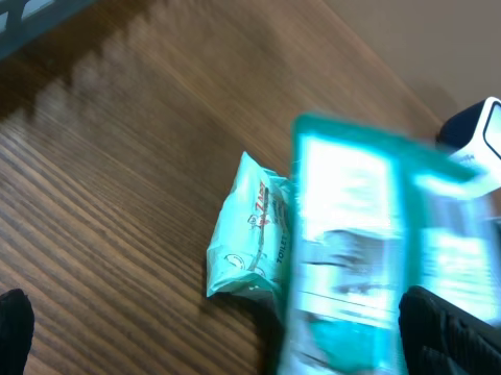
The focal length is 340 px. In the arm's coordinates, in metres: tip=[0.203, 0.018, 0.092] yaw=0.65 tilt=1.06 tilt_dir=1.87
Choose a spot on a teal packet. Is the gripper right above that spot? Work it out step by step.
Teal packet: pixel (249, 245)
Spot straight below the gripper: (112, 337)
Error right in the picture ≈ 0.068 m
Error up in the picture ≈ 0.055 m
Picture right, in the arm's axes = (cos(yaw), sin(yaw)) = (cos(0.65), sin(0.65)) = (0.796, 0.605)
Picture up, in the arm's axes = (-sin(yaw), cos(yaw)) = (-0.605, 0.796)
Move = error right · picture right + error up · picture up = 0.068 · (0.796, 0.605) + 0.055 · (-0.605, 0.796) = (0.021, 0.085) m
Goal = tip + move = (0.203, 0.018) + (0.021, 0.085) = (0.224, 0.103) m
Distance to move = √(0.021² + 0.085²) = 0.088 m
Lined up (within 0.02 m)? 0.088 ≥ 0.02, so no
